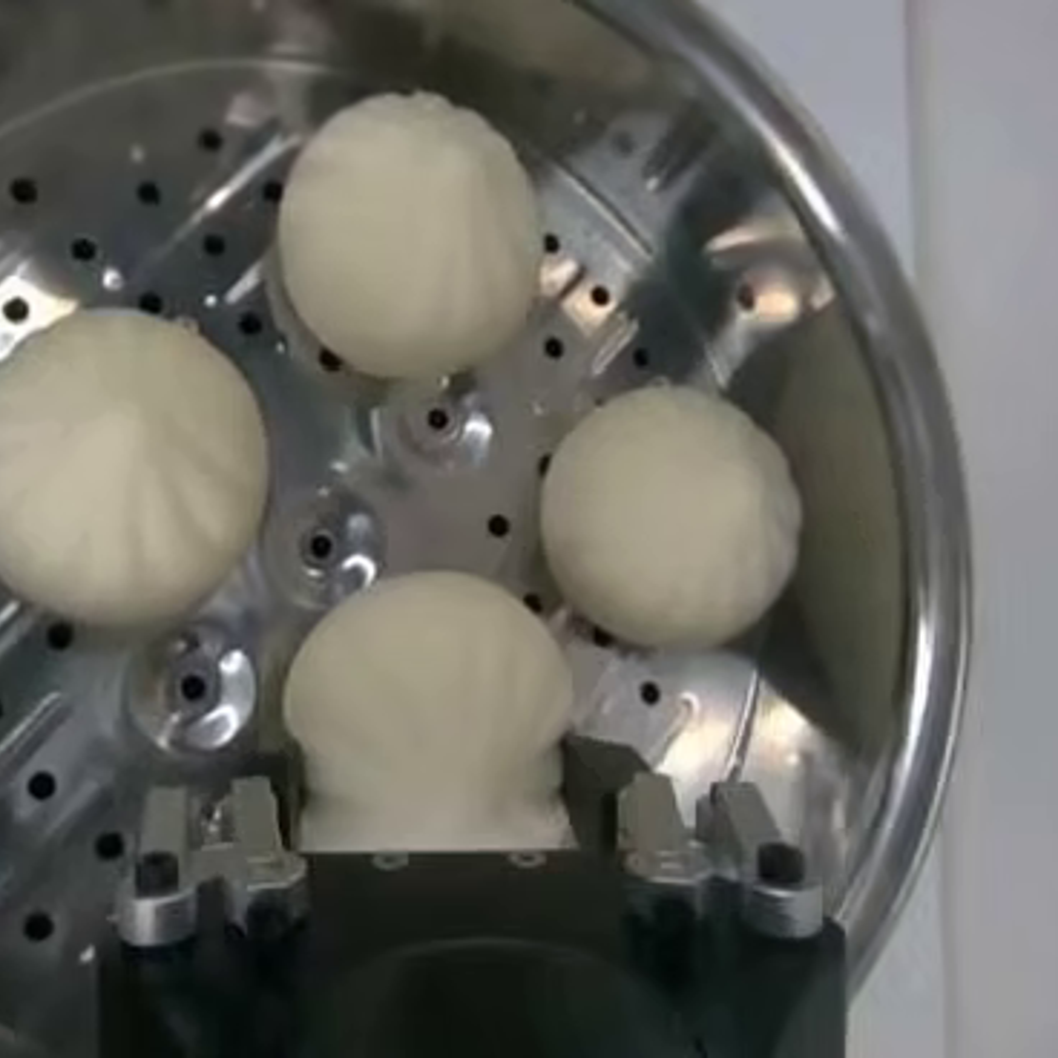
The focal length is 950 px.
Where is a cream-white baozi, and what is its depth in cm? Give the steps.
Pixel: (113, 461)
Opposite edges: (112, 311), (112, 625)
Apparent size = 625 - 311 = 314 px
True size ~ 7.3 cm
Depth = focal length * true size / apparent size = 950 * 7.3 / 314 = 22.1 cm
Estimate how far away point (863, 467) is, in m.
0.251
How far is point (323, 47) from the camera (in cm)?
26.6
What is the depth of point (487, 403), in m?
0.280
